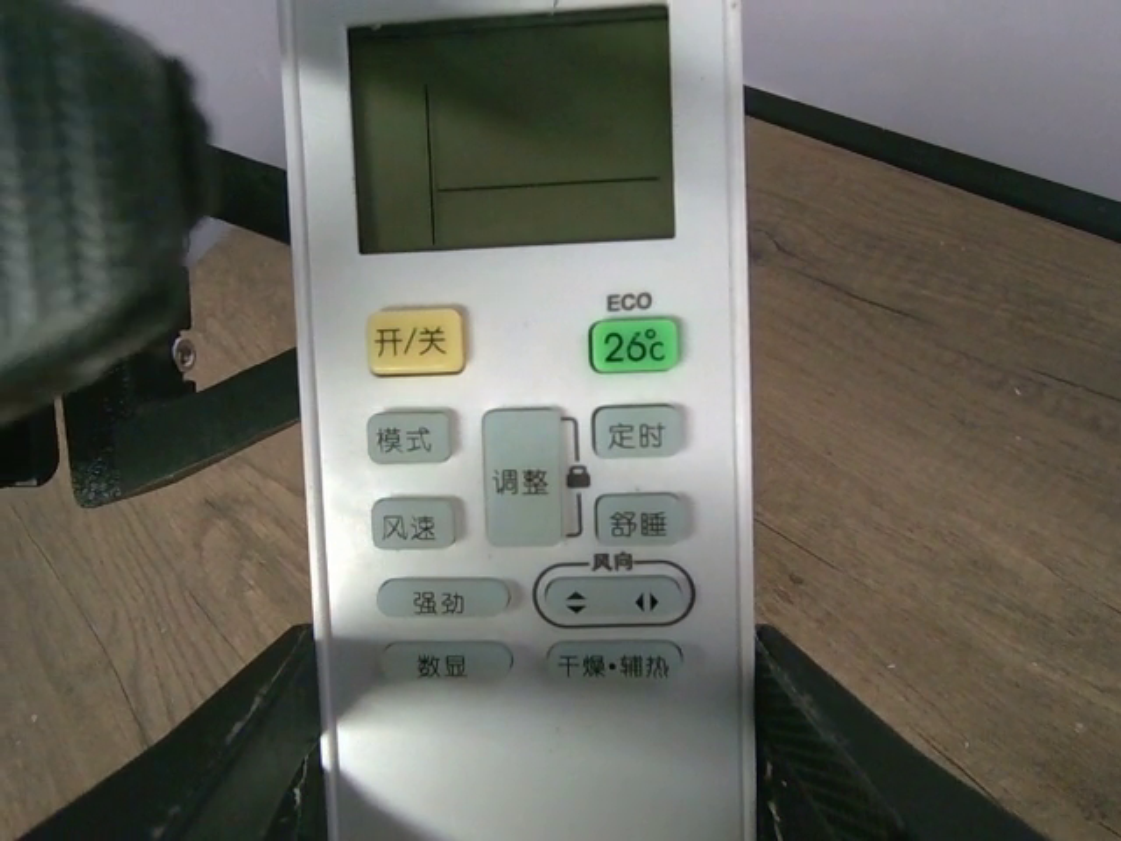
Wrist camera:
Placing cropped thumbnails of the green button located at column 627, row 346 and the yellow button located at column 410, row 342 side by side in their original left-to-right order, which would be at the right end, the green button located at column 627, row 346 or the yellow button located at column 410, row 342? The green button.
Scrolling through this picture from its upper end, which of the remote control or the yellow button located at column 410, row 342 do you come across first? The remote control.
